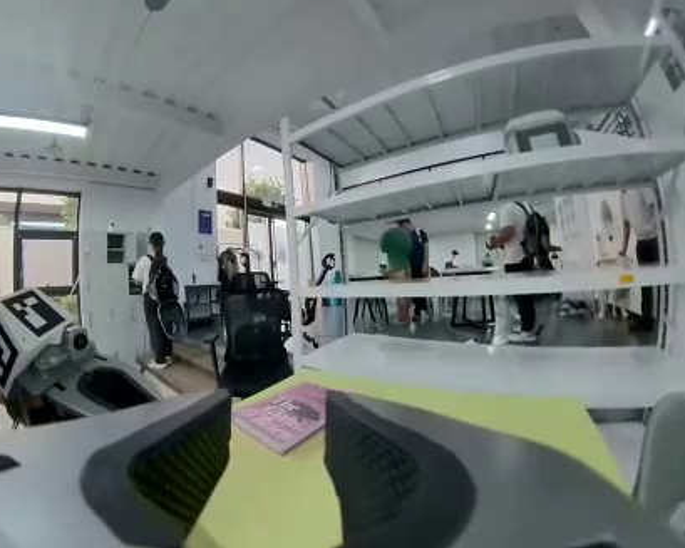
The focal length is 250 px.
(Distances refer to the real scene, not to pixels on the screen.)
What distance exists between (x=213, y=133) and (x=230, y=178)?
278.1 centimetres

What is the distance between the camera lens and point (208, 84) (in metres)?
1.782

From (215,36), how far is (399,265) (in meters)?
3.363

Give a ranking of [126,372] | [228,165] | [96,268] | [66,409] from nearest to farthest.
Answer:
[66,409] < [126,372] < [96,268] < [228,165]

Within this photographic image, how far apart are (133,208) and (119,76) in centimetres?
259.0

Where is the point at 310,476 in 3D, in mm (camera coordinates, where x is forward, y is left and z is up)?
(355, 34, -333)

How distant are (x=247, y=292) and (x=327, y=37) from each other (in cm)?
213.3

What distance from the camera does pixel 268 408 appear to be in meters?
0.514

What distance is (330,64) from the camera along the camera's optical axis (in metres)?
1.815

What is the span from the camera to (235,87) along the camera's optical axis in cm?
193.0

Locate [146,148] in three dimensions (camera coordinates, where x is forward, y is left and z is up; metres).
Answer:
(2.508, 2.541, 1.745)

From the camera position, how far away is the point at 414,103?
1.083m

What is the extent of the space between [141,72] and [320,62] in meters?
1.579

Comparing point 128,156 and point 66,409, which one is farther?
point 128,156

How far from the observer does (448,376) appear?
3.487 ft

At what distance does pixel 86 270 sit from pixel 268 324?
2.752 metres

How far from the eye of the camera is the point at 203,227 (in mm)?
4303

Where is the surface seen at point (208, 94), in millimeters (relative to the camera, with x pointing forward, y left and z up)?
(1904, 1203, 1778)

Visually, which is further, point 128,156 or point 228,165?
point 228,165

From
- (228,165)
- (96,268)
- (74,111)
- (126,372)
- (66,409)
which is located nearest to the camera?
(66,409)

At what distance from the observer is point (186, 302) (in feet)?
12.422

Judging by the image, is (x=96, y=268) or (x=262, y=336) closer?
(x=262, y=336)

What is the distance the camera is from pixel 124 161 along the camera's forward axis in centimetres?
264.7
